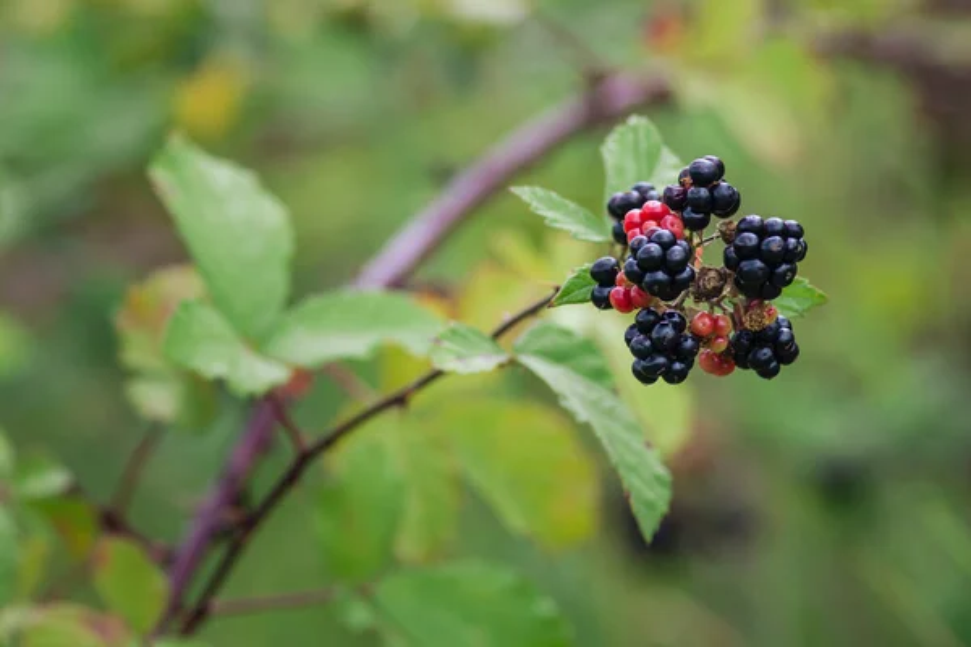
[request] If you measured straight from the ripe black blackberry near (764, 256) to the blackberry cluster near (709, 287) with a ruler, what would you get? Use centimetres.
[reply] It comes to 1.3 cm.
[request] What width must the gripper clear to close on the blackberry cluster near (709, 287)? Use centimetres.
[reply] About 4.2 cm, judging by the image.
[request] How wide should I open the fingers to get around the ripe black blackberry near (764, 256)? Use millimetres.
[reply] I'd say 16 mm.
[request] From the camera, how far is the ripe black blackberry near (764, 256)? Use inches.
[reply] About 11.1 in from the camera.
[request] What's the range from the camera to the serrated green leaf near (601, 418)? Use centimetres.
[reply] 30.7 cm.
